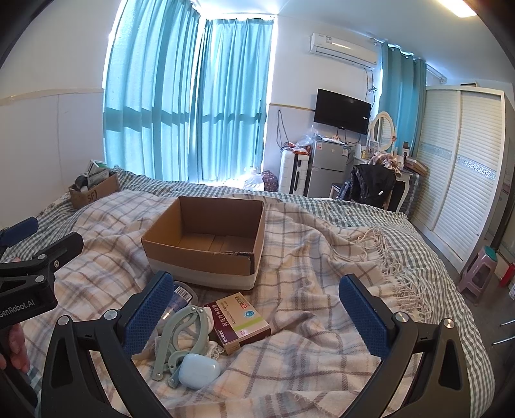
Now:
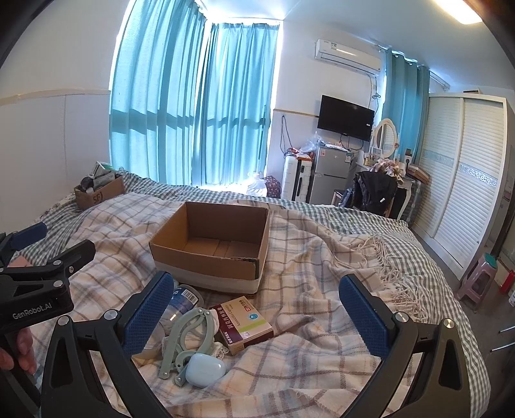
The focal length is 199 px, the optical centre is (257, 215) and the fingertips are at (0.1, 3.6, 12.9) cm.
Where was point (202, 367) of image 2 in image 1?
[195, 368]
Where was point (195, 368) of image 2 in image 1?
[189, 369]
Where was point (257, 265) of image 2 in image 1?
[252, 260]
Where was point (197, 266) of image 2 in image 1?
[191, 262]
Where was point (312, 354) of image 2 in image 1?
[312, 353]
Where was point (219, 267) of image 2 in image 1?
[213, 262]
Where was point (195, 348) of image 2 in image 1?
[189, 347]
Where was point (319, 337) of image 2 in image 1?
[319, 335]
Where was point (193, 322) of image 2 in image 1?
[186, 321]
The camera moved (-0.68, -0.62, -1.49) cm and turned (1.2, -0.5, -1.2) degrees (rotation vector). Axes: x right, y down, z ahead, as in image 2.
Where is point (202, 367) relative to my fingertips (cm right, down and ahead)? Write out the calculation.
In image 1: (195, 368)
Lens distortion: too large to triangulate
Depth by eye ≈ 18.7 cm
Right of the camera ≈ -6.9 cm
Down from the camera ≈ 18.9 cm
Offset = (right, down, depth) − fingertips = (-6.9, 18.9, 18.7) − (0.1, 3.6, 12.9) = (-7.0, 15.3, 5.8) cm
Between the fingers? no
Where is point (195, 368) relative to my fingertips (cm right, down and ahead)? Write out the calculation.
In image 1: (189, 369)
Lens distortion: too large to triangulate
Depth by eye ≈ 18.4 cm
Right of the camera ≈ -7.6 cm
Down from the camera ≈ 18.9 cm
Offset = (right, down, depth) − fingertips = (-7.6, 18.9, 18.4) − (0.1, 3.6, 12.9) = (-7.7, 15.3, 5.5) cm
Between the fingers? no
